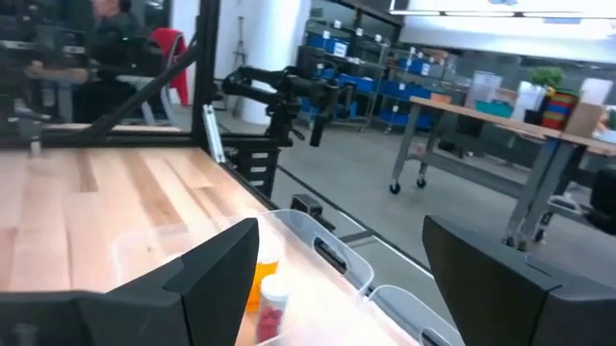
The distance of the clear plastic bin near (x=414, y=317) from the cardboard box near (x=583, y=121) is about 254.6 cm.
